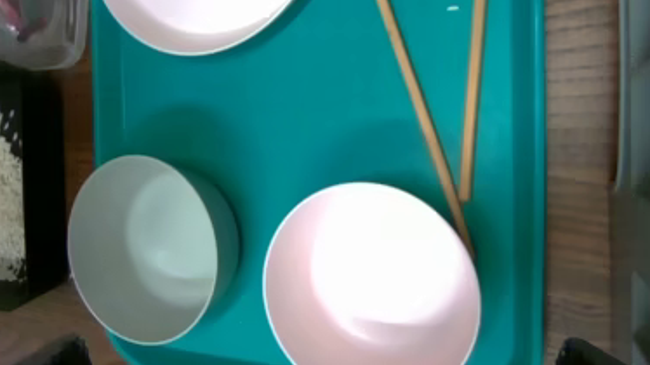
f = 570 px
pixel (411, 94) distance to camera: 326 mm
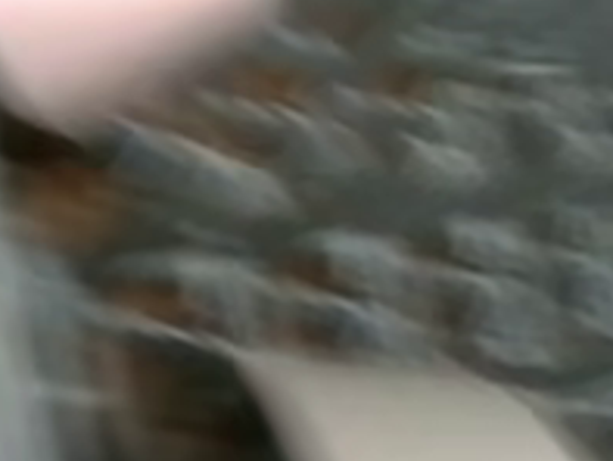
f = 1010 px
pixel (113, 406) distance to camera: 233 mm
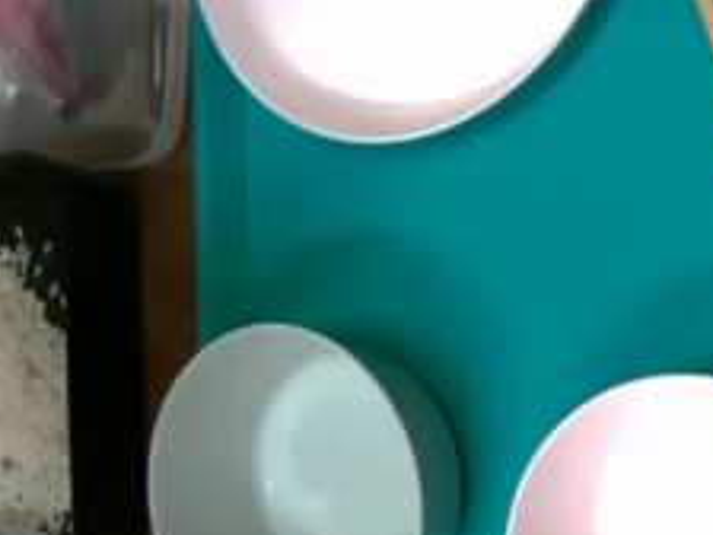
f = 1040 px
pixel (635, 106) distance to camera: 341 mm
